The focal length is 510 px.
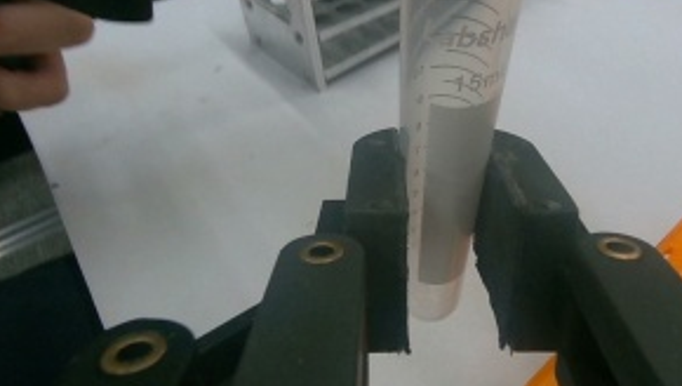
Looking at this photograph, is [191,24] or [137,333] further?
[191,24]

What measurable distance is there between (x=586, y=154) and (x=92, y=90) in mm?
345

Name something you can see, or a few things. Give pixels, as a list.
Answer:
- clear test tube (457,74)

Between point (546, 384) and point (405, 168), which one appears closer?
point (405, 168)

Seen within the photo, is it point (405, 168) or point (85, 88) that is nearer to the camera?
point (405, 168)

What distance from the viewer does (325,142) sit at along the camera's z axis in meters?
0.320

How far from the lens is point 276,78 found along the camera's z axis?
1.233ft

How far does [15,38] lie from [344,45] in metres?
0.203

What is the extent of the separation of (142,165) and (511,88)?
24.1 centimetres

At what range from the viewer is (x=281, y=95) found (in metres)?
0.361

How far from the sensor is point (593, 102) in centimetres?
31.4

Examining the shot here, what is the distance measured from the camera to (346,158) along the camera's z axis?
0.306m

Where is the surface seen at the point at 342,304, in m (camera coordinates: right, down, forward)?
(0.000, 0.013, 0.062)

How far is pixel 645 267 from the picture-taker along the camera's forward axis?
64mm

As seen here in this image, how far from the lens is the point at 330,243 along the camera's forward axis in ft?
0.244

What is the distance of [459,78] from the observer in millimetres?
70

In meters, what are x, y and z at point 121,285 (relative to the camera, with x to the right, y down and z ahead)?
(-0.105, 0.045, 0.263)

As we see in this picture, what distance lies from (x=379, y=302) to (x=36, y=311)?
11.23 inches
